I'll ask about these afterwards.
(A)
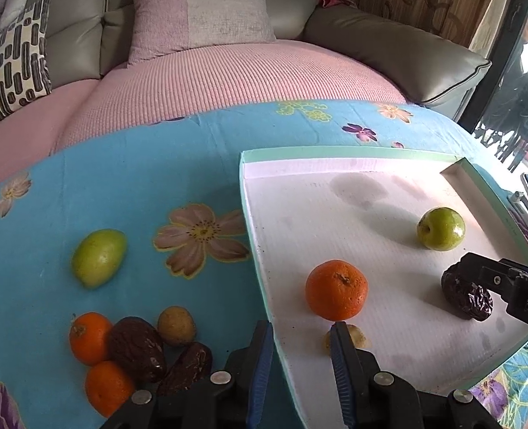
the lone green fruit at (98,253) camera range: 164 millimetres
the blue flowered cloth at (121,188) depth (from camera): 242 millimetres
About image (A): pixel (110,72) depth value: 596 millimetres
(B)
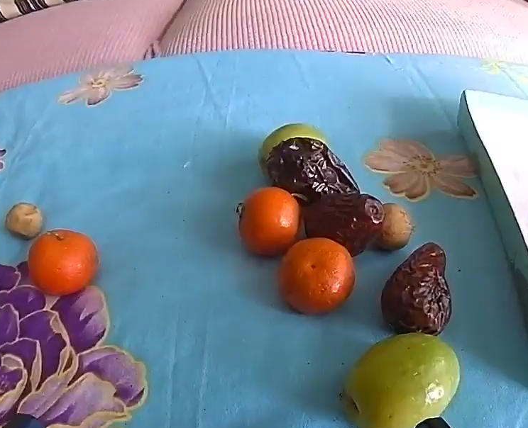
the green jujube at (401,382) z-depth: 146 millimetres
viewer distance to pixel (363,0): 565 millimetres
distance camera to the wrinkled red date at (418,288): 179 millimetres
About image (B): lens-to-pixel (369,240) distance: 210 millimetres
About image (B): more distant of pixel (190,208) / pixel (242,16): Pixel (242,16)
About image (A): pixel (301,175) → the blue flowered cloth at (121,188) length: 181 millimetres
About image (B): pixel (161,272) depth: 225 millimetres
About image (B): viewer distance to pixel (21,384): 174 millimetres
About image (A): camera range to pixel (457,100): 536 millimetres
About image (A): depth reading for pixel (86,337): 123 millimetres
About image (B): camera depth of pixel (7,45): 607 millimetres
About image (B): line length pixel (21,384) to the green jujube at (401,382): 172 millimetres
